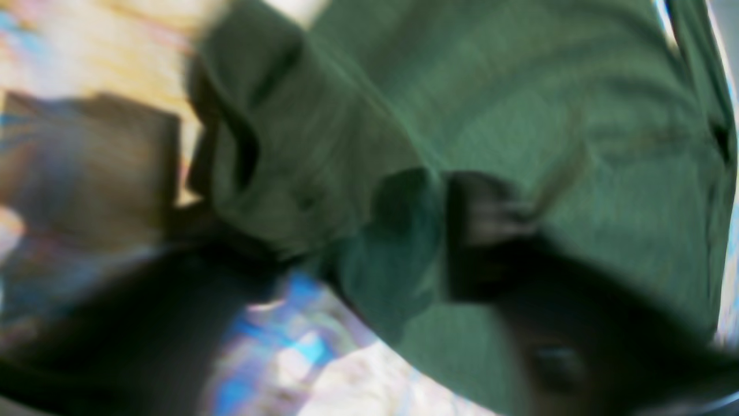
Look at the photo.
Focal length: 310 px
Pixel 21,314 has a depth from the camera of 7.5 cm.
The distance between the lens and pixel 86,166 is 7.7 cm.
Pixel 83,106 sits 7.8 cm from the camera.
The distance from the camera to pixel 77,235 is 7.7 cm.
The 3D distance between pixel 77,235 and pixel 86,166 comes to 1.7 cm.
